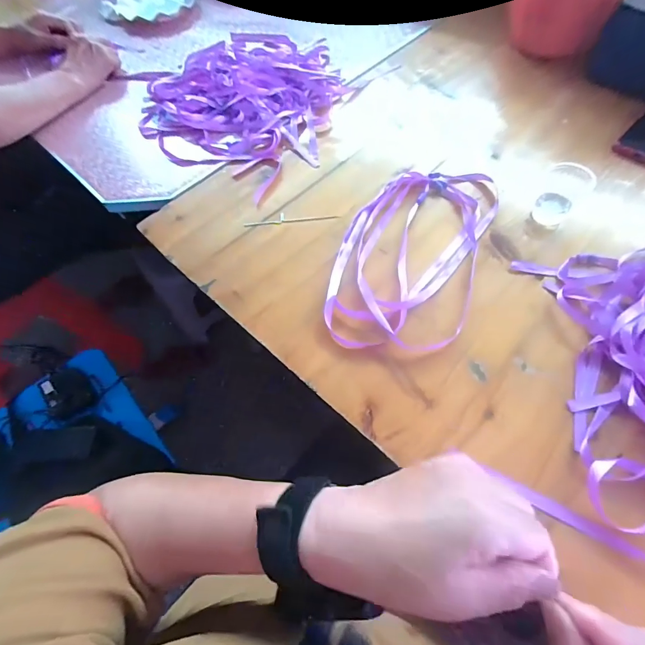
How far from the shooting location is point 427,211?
456 mm

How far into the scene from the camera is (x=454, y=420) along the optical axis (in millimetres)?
322

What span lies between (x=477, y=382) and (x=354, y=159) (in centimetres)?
36.2

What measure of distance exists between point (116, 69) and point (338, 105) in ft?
1.498

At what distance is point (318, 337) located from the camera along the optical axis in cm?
37.1

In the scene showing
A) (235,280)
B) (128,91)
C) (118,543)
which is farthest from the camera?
(128,91)

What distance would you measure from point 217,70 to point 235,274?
43.1 centimetres

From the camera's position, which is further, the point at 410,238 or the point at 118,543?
the point at 410,238

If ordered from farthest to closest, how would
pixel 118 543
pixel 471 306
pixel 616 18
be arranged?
1. pixel 616 18
2. pixel 471 306
3. pixel 118 543

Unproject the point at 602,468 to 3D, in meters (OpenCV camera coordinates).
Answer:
(0.218, 0.114, 0.280)

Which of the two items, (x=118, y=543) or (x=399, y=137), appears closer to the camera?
(x=118, y=543)

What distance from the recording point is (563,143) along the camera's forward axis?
0.508 m

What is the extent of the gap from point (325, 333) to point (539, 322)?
219 mm

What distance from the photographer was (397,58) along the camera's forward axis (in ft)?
2.182

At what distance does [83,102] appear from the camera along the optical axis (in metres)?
0.643

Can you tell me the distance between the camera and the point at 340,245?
43.1 centimetres

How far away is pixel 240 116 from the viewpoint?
0.566 meters

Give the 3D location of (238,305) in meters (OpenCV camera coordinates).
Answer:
(-0.094, -0.019, 0.400)

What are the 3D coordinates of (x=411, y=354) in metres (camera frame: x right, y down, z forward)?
(0.089, 0.031, 0.356)

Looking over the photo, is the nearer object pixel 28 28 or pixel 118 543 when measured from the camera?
pixel 118 543

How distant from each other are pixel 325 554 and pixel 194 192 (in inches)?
18.68

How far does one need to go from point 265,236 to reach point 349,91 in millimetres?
342

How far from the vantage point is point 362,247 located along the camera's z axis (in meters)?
0.431
